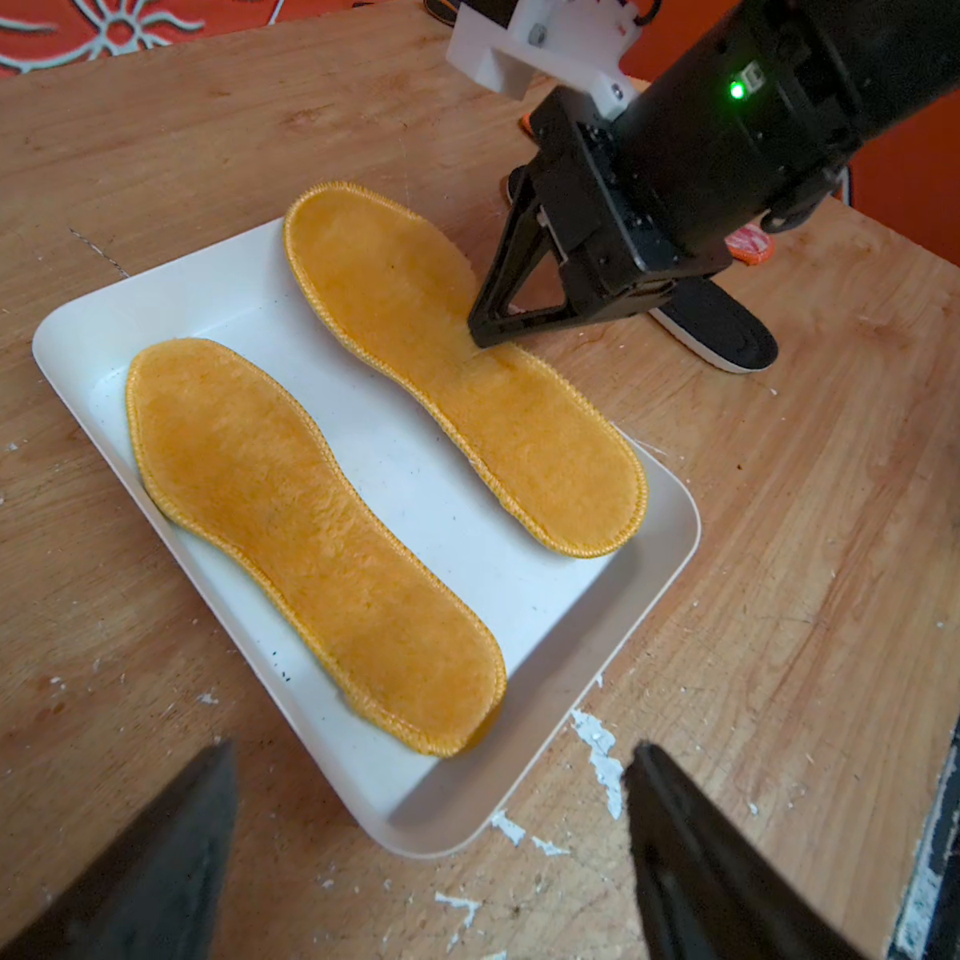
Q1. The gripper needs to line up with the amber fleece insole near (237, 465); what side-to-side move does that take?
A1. Left 8.7 centimetres.

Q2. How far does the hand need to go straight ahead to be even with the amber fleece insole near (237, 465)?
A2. 16.0 centimetres.

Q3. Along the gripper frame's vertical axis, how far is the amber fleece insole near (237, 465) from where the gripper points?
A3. Down 2.5 centimetres.

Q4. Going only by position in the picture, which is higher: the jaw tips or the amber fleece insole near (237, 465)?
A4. The amber fleece insole near (237, 465).

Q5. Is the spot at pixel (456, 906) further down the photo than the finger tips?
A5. Yes.

